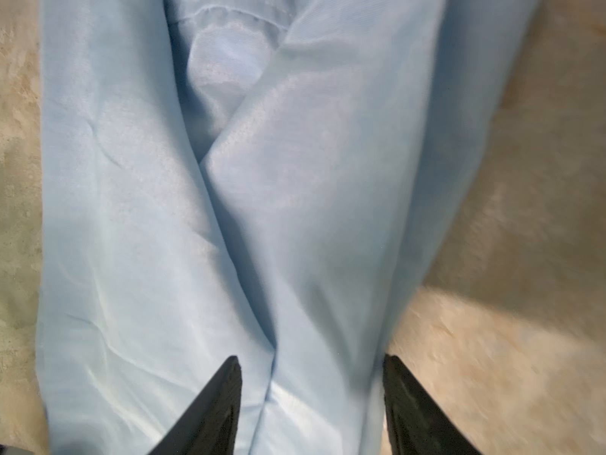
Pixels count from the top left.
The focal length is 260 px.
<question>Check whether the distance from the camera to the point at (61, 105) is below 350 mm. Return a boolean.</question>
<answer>True</answer>
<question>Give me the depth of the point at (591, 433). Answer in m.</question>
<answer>It's roughly 0.102 m from the lens.</answer>
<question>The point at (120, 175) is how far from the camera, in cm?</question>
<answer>13.5 cm or so.</answer>
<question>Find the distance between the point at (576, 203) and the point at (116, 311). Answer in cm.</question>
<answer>About 24.0 cm apart.</answer>
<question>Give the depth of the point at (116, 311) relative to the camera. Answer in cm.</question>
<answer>Somewhere near 16.4 cm.</answer>
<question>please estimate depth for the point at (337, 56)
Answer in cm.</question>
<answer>I'd say 10.2 cm.</answer>
